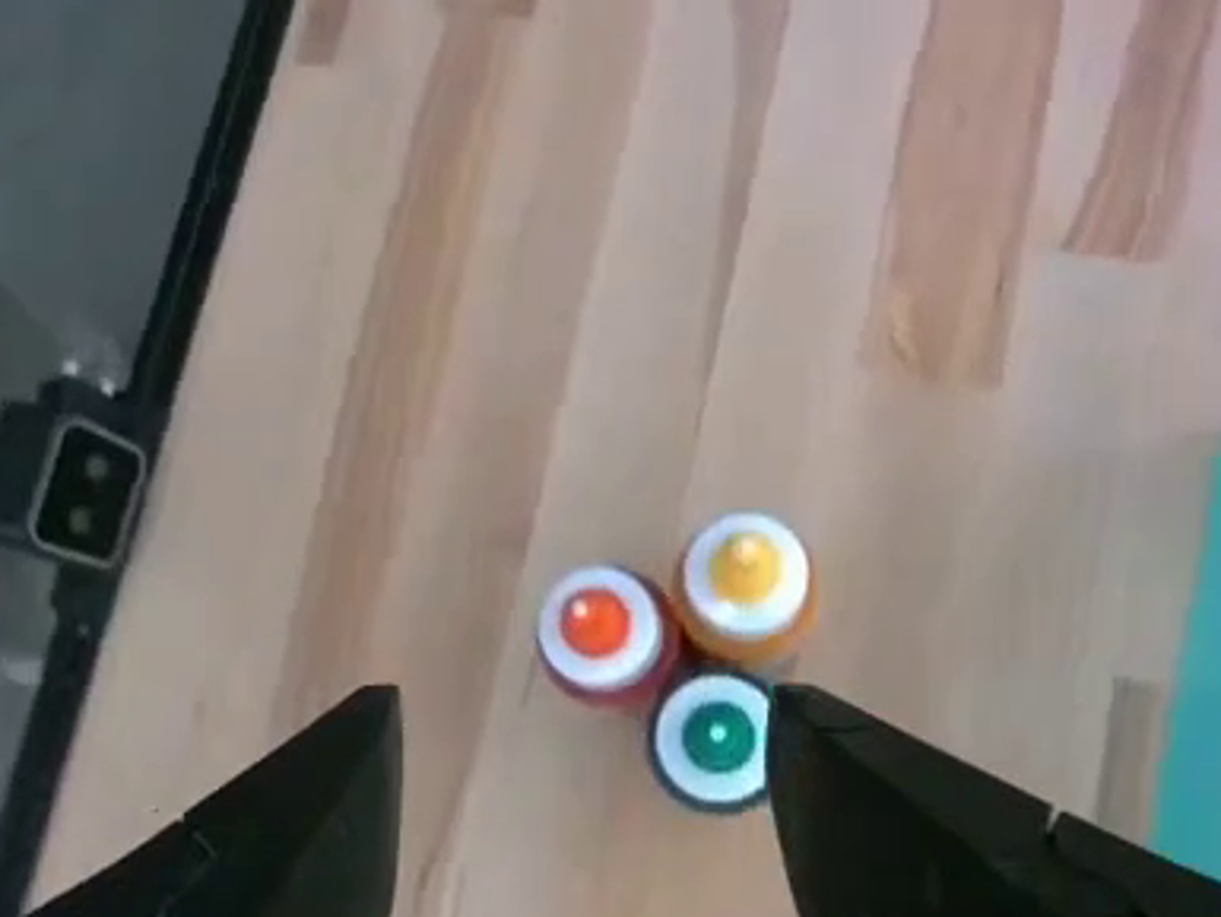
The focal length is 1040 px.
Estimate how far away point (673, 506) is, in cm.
33.1
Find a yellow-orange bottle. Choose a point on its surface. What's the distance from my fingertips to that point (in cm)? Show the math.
Where the fingertips would meet: at (609, 741), depth ≈ 10.9 cm
Yellow-orange bottle: at (743, 569), depth ≈ 22.1 cm
Ahead = object depth - fingertip depth = 22.1 - 10.9 = 11.2 cm
Right of the fingertips ≈ 4.0 cm
Down from the fingertips ≈ -1.8 cm
Straight-line distance = √(ahead² + right² + down²) = √(11.2² + 4.0² + (-1.8)²) = 12.0 cm
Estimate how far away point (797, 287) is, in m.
0.336
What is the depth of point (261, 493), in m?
0.361
